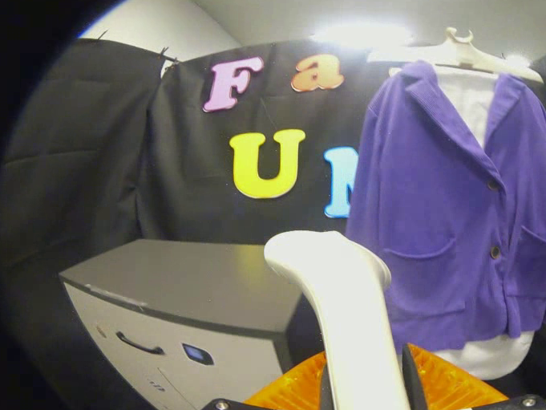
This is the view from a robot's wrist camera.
Distance between the white garment at <487, 355> and the grey cabinet at <190, 314> please
In cm, please.
48.3
The white steamer at <349, 338> is it farther from camera than the purple jacket at <455, 210>?
No
How much distance separates the camera from the white garment at <487, 355> (cm)?
26.7
The spot at <422, 180> nearer to the lens than the grey cabinet at <190, 314>?
No
The spot at <220, 179> closer than 60 centimeters to the lens?
No
